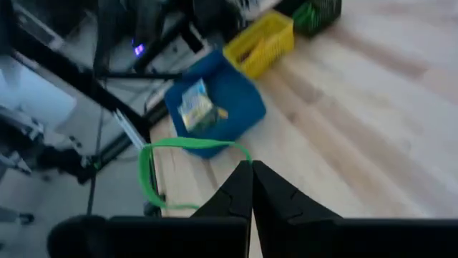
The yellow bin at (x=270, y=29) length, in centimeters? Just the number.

18

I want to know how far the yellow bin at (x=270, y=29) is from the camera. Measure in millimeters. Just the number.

593

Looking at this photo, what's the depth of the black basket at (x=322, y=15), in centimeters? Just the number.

49

